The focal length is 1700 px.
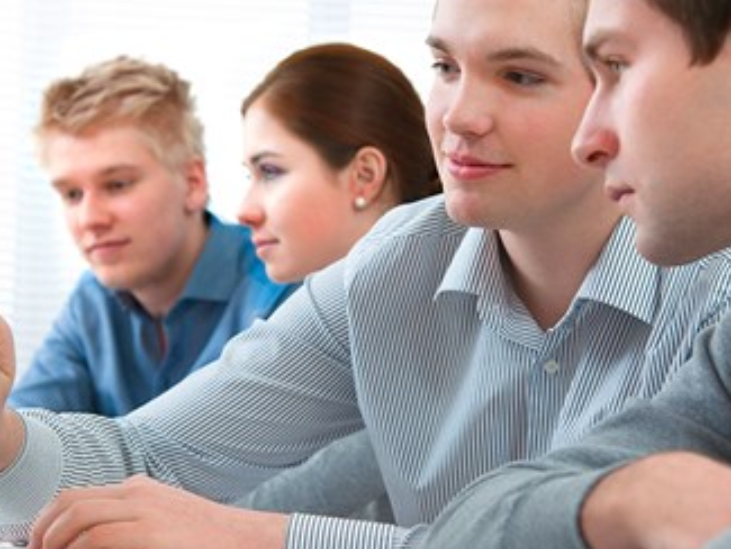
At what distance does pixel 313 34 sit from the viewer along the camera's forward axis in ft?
15.6

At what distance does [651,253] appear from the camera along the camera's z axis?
1105mm

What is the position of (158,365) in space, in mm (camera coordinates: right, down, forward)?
(-408, 179, 3352)

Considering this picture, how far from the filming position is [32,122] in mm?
4640

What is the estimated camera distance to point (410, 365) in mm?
1663

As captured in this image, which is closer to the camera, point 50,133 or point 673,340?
point 673,340

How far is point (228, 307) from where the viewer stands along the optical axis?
3260 mm

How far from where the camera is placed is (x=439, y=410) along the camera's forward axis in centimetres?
165

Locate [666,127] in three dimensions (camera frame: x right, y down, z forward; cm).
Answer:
(18, -9, 104)

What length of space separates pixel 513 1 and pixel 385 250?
28 centimetres

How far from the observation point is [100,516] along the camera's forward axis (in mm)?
1275

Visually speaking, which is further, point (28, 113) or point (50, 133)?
point (28, 113)

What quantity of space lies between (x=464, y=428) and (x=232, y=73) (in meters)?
3.21

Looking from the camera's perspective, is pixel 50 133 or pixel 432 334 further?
pixel 50 133

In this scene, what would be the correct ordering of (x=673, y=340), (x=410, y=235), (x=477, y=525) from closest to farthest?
(x=477, y=525), (x=673, y=340), (x=410, y=235)

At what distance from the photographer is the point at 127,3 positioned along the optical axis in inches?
185

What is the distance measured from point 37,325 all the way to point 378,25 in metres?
1.27

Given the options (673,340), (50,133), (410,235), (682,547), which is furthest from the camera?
(50,133)

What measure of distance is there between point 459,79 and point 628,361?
37 centimetres

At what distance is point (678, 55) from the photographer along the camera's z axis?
1039mm

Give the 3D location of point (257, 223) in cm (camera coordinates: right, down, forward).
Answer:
(-19, -9, 305)

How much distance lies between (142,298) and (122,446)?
5.95 ft

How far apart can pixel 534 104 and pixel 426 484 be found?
0.39 metres
